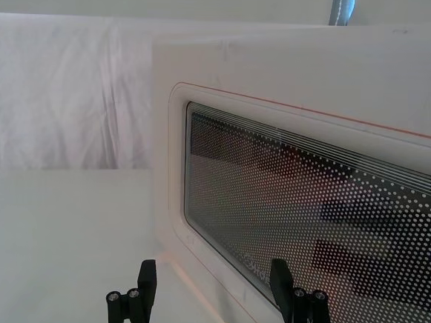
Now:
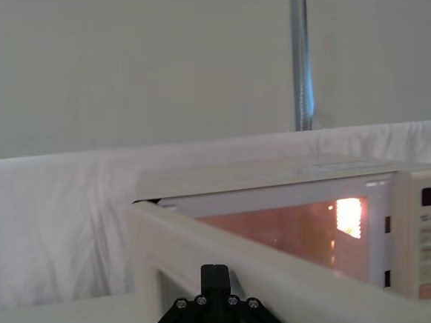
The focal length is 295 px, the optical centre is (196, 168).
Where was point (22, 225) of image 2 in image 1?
[31, 90]
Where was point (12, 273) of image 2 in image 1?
[21, 138]
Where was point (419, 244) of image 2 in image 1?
out of view
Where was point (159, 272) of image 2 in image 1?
[187, 104]
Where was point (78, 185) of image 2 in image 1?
[90, 53]
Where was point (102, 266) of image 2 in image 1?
[111, 142]
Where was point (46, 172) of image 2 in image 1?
[56, 33]
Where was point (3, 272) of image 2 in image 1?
[13, 136]
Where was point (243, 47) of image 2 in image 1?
out of view
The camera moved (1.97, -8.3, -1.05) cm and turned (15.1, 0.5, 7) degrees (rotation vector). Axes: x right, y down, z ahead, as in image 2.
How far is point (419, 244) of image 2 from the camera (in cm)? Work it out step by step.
Same point in image 1: out of view, so can't triangulate
Depth by eye ≈ 38.2 cm
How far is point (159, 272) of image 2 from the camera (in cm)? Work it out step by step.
Same point in image 1: (187, 104)
Lens distortion: small
Corrected for the turn = (187, 104) rotated by (-15.1, -0.5, -7) degrees = (182, 184)
Shift in y = 184 - 272 = -88 px
Pixels from centre = 184 - 168 = 16 px
Depth = (focal length × move down - pixels from centre × move ahead) / shift = (295 × (-8.3) - 16 × (-1.05)) / (-88) = (-2448.5 - (-16.8)) / (-88) = -2431.7 / (-88) = 27.6 cm
